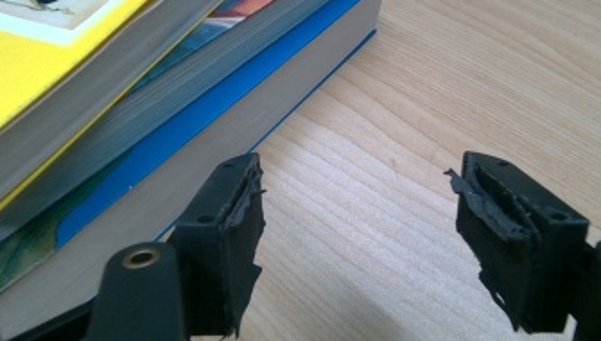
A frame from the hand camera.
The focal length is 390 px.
Would you say the spot at (264, 327) sits under 9 inches away from the camera? Yes
Is it the case that the spot at (18, 198) lies farther from the camera than the spot at (171, 144)? No
Roughly how far is the spot at (420, 313) from the spot at (18, 198) in the actual scene in inches? 4.9 inches
